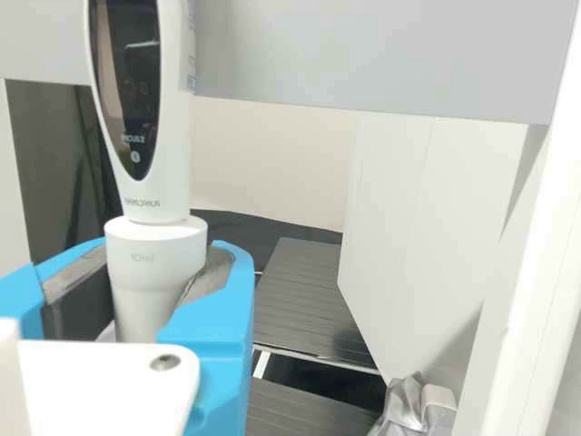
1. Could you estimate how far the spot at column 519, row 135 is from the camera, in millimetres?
202 millimetres
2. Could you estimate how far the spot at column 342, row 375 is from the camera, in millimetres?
476 millimetres
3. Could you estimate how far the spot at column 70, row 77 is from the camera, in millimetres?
172 millimetres
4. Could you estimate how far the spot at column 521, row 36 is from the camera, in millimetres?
120 millimetres
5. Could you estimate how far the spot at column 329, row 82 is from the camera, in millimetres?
141 millimetres
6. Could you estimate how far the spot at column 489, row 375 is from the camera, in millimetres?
147 millimetres
